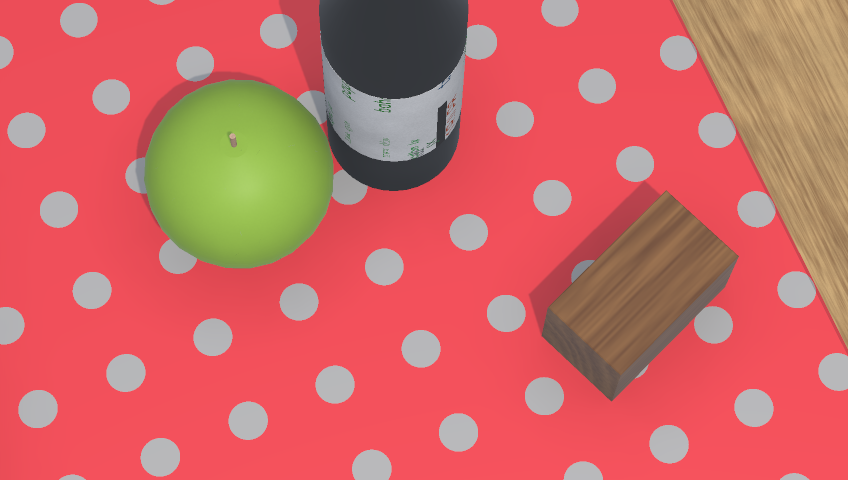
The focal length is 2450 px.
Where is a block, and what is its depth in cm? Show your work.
Location: (638, 295)
Endpoints: (571, 363), (706, 227)
Apparent size = √((706 − 571)² + (363 − 227)²) = 192 px
Real size ≈ 8.4 cm
Depth = focal length × real size / apparent size = 2450 × 8.4 / 192 = 107.2 cm
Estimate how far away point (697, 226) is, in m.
1.051
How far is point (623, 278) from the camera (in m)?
1.043
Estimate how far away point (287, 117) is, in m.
1.041
